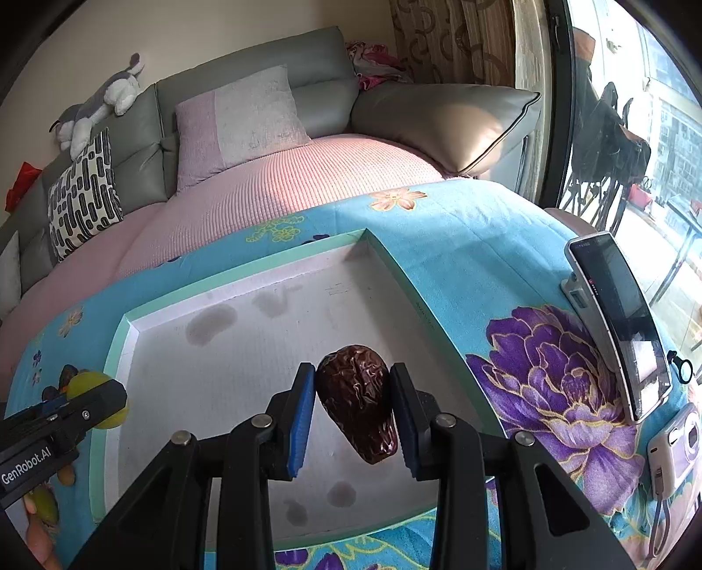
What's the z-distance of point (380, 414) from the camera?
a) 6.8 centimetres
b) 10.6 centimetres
b
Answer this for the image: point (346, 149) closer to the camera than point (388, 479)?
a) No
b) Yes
a
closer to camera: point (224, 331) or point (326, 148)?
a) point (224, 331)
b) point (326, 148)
a
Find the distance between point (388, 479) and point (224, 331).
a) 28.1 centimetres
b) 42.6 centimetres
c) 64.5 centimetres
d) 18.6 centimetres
d
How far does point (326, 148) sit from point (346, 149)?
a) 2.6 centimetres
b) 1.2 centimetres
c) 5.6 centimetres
c
